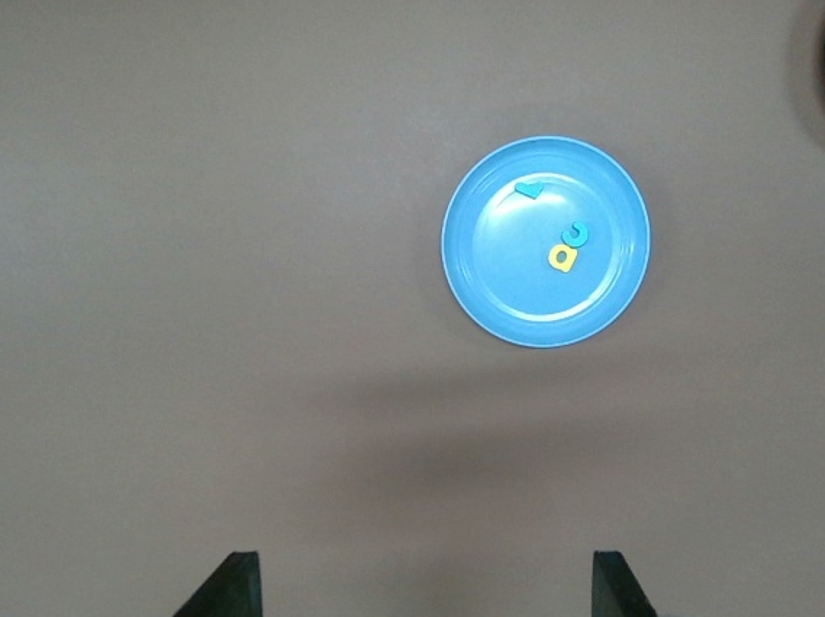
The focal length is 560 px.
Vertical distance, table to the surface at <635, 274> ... 1.9cm
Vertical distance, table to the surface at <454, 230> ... 1.6cm
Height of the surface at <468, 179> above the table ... 2.0cm
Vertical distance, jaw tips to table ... 41.4cm
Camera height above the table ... 56.4cm
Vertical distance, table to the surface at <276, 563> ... 0.0cm
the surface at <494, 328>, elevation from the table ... 1.8cm
